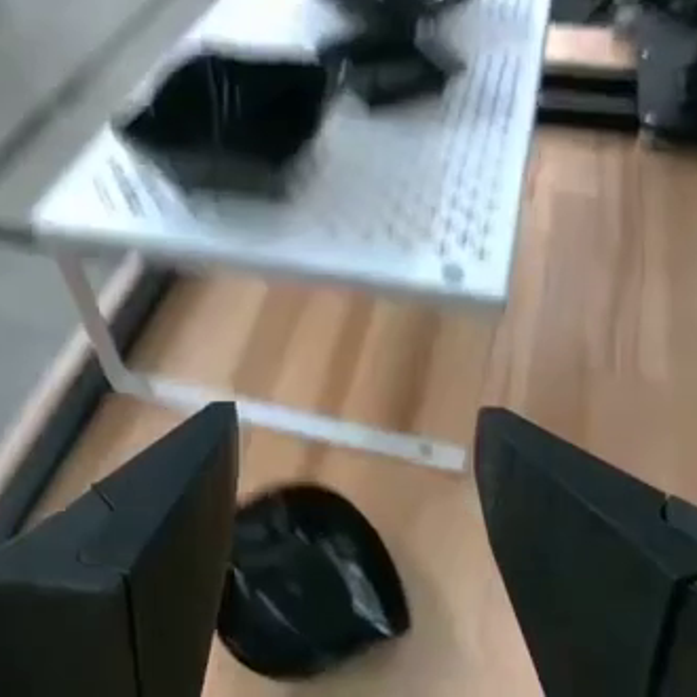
Along the approach axis only, how far from the fingertips to the white perforated rack seen at x=393, y=222? No need to be exact.
Approximately 0.20 m.
so is the white perforated rack seen at x=393, y=222 left of the tool tip or what
Reply YES or NO.
NO
